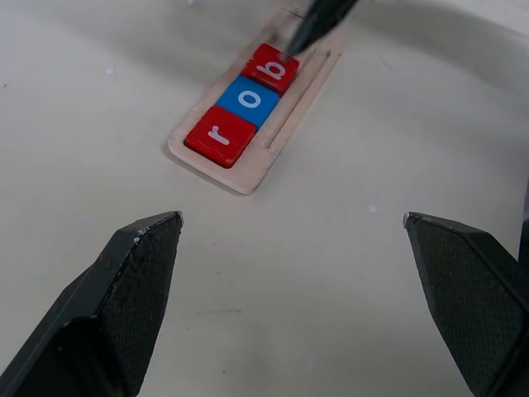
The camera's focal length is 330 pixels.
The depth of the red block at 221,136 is 191 millimeters.
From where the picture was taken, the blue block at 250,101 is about 206 millimeters away.
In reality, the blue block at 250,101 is 32 millimeters wide.
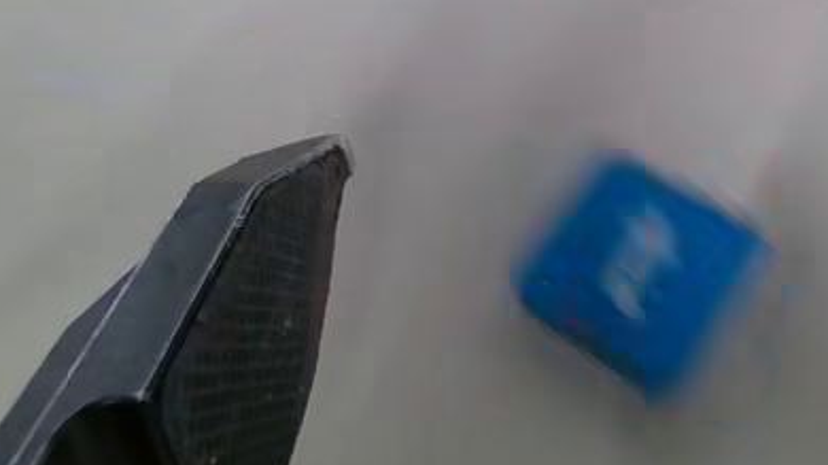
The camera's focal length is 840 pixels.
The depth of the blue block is 122 millimeters.
